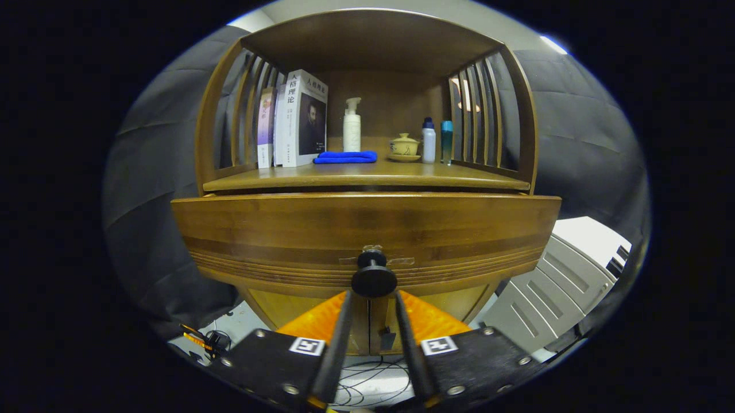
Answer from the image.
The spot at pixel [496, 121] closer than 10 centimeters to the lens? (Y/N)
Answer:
N
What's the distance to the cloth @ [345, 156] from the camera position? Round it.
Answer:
39 centimeters
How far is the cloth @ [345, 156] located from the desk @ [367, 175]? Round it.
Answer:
20 centimeters
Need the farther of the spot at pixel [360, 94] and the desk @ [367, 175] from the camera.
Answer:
the spot at pixel [360, 94]
